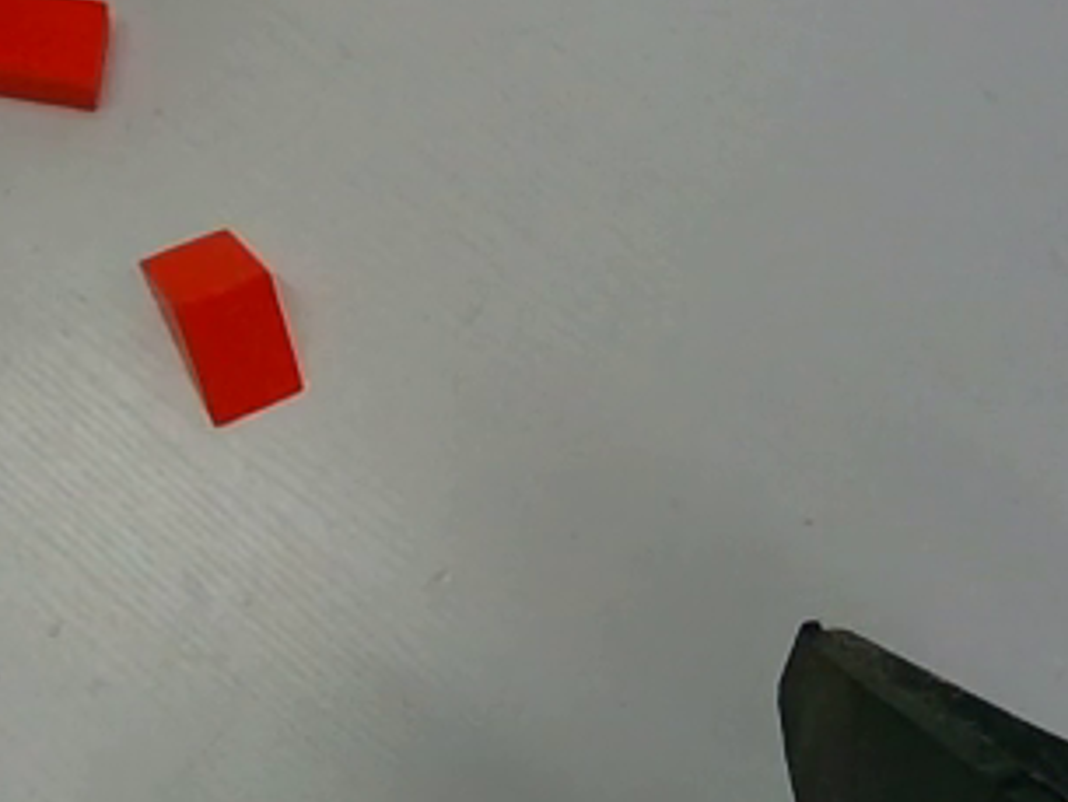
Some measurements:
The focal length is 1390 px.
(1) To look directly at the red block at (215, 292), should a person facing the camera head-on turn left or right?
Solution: right
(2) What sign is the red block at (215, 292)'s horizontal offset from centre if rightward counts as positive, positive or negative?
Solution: negative
